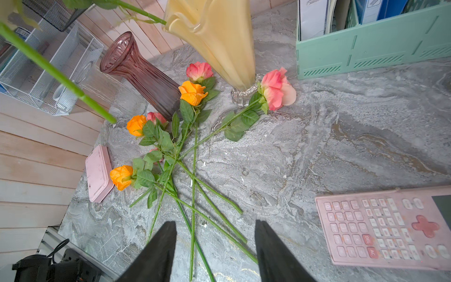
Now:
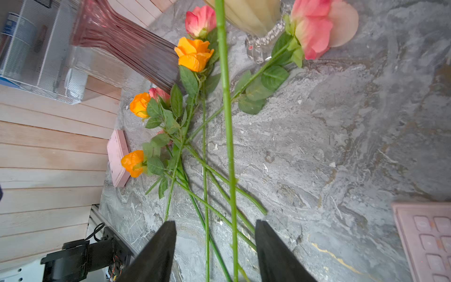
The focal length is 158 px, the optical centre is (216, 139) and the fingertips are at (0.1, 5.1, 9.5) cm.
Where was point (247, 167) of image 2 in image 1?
[228, 180]
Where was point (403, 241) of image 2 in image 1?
[321, 220]
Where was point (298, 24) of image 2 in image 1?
[265, 89]
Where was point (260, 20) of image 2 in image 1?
[243, 82]
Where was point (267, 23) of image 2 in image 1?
[247, 85]
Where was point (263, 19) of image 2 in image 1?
[245, 82]
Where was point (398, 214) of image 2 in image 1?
[317, 203]
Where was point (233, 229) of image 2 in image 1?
[217, 229]
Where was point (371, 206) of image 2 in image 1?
[305, 201]
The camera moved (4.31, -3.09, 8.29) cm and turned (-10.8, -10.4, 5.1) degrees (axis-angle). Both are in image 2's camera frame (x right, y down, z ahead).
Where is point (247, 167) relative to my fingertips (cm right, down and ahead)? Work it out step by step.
Match in image 1: (228, 180)
Lens distortion: small, but non-square pixels can throw off triangulation
Depth by eye ~ 25.7 cm
Right of the camera ~ 5.0 cm
Down from the camera ~ 4.4 cm
Offset = (right, down, depth) - fingertips = (5.0, 4.4, 25.7) - (0.1, 5.1, 9.5) = (4.9, -0.7, 16.2) cm
Between the fingers? no
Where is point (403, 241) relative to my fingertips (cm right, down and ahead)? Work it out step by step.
Match in image 1: (321, 220)
Lens distortion: small
Without the rotation = (321, 220) rotated by (10.8, 10.4, -5.1) degrees = (364, 183)
Disparity in y = 183 - 241 = -58 px
Pixels from centre = 183 - 139 = 44 px
Depth = (focal length * move down - pixels from centre * move ahead) / disparity = (158 * (-3.09) - 44 * 8.29) / (-58) = (-488.22 - 364.76) / (-58) = -852.98 / (-58) = 14.7 cm
Right of the camera ~ 17.4 cm
Down from the camera ~ 8.9 cm
Offset = (right, down, depth) - fingertips = (17.4, 8.9, 14.7) - (0.1, 5.1, 9.5) = (17.3, 3.8, 5.2) cm
Between the fingers? no
